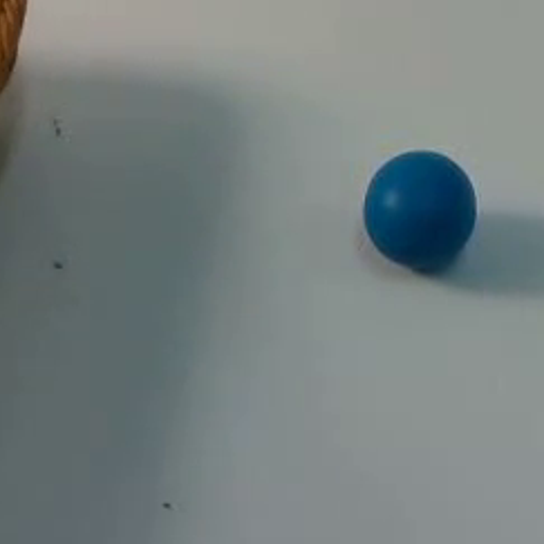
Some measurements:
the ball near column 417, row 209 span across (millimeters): 41
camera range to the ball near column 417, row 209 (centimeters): 47.6
